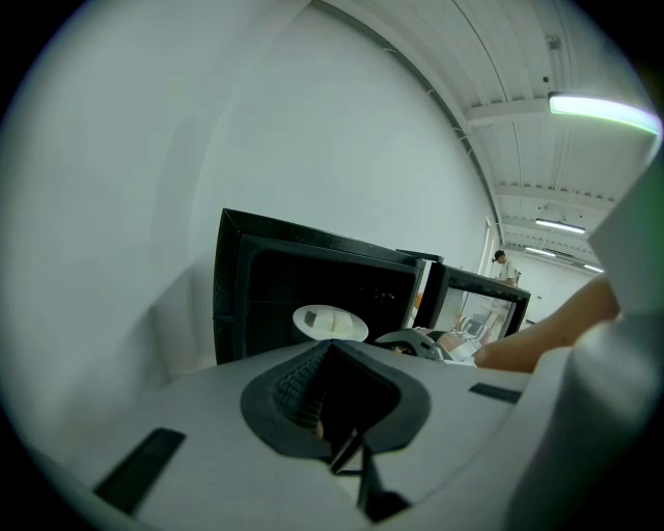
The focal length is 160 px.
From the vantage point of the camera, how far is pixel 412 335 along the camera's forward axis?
0.20m

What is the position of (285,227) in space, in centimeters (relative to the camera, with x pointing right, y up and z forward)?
(-4.7, 3.8, 15.4)

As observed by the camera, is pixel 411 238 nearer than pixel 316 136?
No

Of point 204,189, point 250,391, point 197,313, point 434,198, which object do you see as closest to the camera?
point 250,391

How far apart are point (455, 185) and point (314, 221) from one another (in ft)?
5.29

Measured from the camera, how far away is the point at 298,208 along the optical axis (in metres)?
0.59

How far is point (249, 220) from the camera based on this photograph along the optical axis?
0.442ft

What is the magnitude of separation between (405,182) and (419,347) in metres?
1.00

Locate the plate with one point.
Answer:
(329, 323)

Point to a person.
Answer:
(505, 263)

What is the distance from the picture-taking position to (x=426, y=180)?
0.98 m

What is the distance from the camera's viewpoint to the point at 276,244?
0.15m

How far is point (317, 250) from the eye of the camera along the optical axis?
179mm

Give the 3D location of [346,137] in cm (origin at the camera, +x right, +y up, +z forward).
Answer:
(6.8, 60.9, 62.3)

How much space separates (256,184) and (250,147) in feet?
0.47

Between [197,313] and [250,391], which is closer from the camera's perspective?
[250,391]

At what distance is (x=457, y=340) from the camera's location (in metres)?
0.17

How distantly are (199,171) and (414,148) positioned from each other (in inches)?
48.39

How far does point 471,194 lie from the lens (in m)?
1.54
